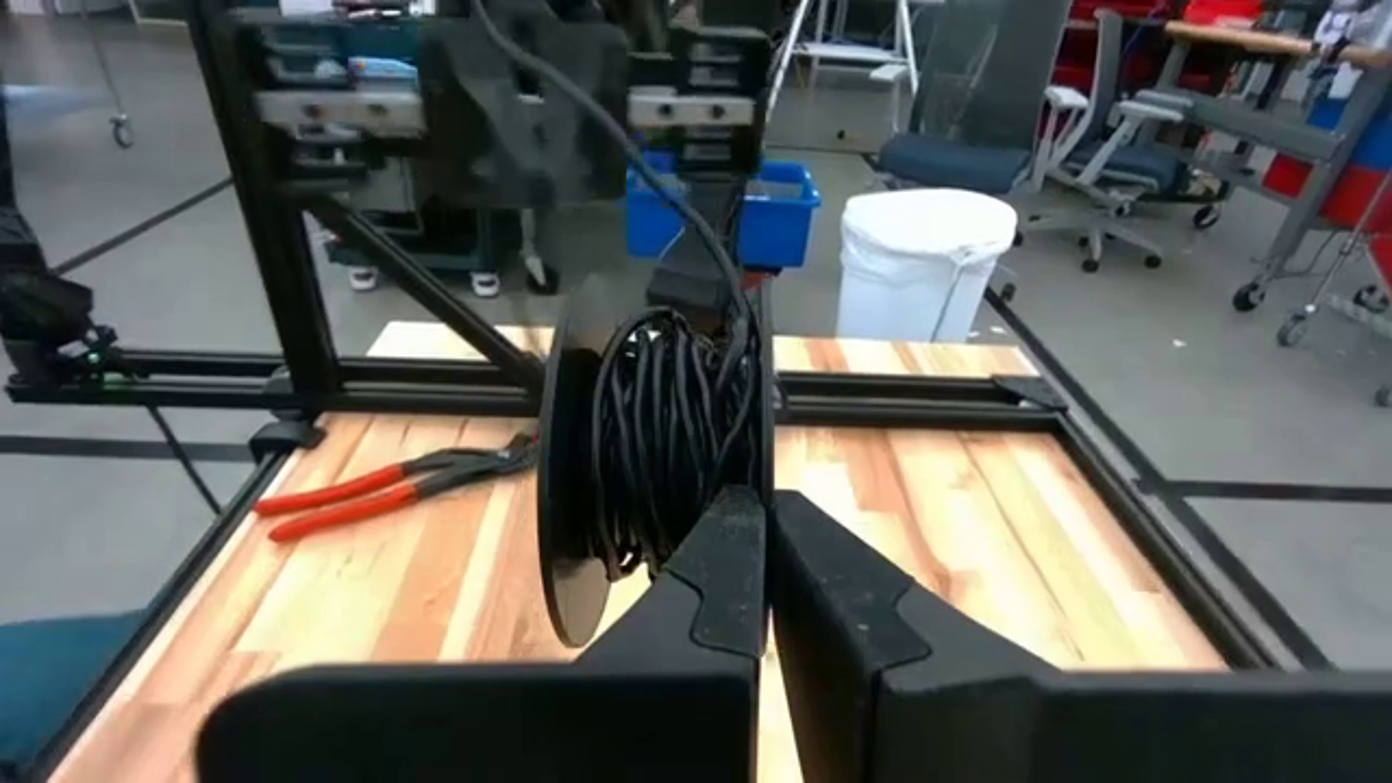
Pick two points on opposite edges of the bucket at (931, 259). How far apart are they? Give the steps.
Physical size ≈ 39.3 cm
Opposite edges: (841, 260), (995, 267)
Apparent size = √((995 - 841)² + (267 - 260)²) = 154 px
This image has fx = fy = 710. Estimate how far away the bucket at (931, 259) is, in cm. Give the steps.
Distance from the camera = focal length · physical size / apparent size = 710 · 39.3 / 154 = 181.2 cm
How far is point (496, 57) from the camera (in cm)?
20.5
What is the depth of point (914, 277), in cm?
173.9
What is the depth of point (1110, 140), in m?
3.066
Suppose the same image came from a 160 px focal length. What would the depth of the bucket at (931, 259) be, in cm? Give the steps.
Distance from the camera = focal length · physical size / apparent size = 160 · 39.3 / 154 = 40.8 cm
